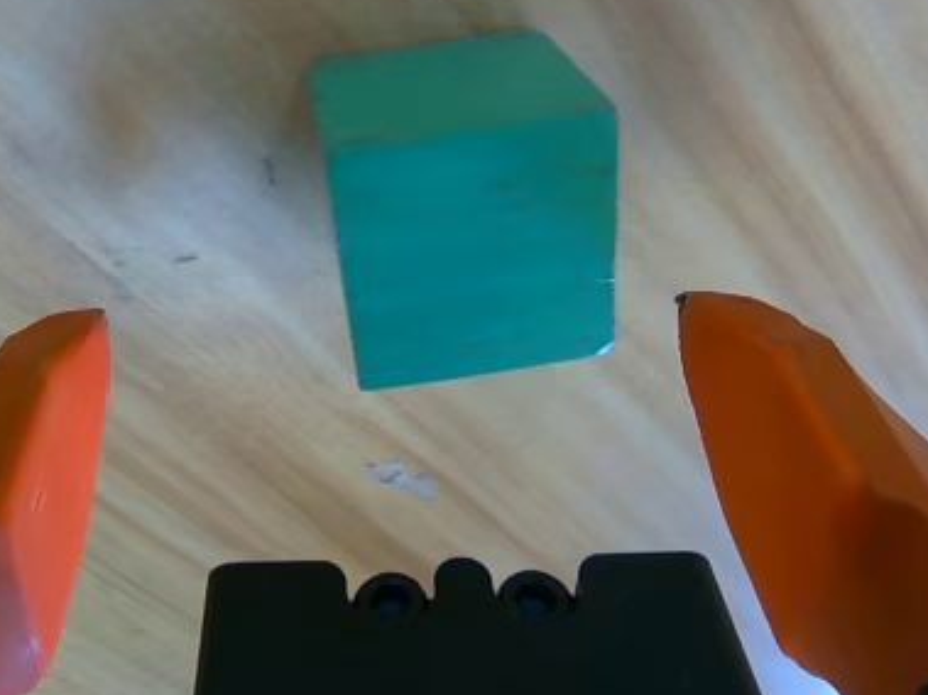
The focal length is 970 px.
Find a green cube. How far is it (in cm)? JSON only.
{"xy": [466, 206], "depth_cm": 13.4}
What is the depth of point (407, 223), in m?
0.134
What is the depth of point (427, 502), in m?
0.215
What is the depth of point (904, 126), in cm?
17.9
